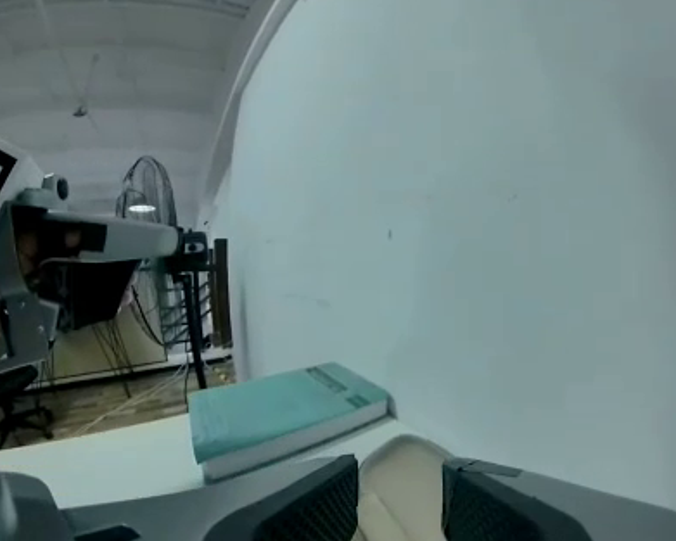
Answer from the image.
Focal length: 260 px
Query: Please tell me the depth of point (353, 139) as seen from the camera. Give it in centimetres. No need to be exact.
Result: 42
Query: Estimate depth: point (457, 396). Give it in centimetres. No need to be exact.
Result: 22
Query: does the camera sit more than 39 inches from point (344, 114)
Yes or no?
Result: No.
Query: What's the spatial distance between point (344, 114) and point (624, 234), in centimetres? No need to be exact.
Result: 45
